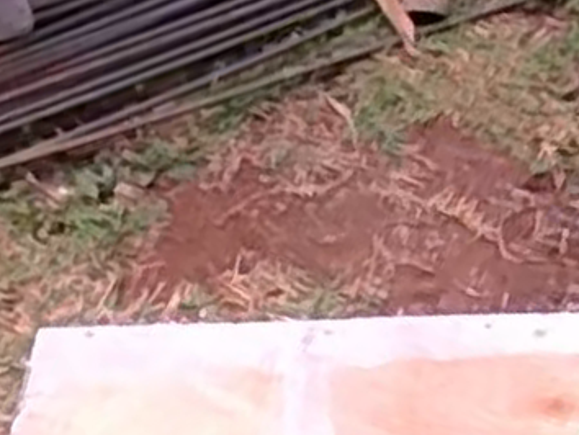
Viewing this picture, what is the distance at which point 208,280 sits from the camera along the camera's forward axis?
1446 millimetres

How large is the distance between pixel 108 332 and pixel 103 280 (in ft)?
0.348

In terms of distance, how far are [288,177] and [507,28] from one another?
16.83 inches

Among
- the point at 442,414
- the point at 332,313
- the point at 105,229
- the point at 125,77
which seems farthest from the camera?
the point at 125,77

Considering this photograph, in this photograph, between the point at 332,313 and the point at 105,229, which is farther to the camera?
the point at 105,229

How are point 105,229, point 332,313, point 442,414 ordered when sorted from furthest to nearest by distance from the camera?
point 105,229
point 332,313
point 442,414

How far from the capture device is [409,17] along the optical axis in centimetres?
175.2

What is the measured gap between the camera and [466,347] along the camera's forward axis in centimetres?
128.7

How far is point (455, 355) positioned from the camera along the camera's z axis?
1285 millimetres

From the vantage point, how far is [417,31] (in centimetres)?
174.9

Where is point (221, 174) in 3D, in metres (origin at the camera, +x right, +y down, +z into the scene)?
(-0.092, -0.059, 1.608)

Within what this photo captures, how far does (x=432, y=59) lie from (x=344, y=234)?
351mm

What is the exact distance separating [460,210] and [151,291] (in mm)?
404

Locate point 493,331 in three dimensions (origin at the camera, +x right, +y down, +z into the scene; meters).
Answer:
(0.223, 0.125, 1.299)

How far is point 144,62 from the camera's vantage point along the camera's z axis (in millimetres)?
1763

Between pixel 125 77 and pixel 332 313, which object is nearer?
pixel 332 313

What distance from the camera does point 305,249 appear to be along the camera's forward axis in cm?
149.3

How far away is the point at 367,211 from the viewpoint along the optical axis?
1.518m

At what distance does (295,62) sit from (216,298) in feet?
1.579

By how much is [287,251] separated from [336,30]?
44.2cm

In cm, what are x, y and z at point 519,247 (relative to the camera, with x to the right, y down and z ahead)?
(28.2, 3.8, 146.6)

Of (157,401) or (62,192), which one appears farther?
(62,192)

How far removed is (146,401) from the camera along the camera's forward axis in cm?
126.4
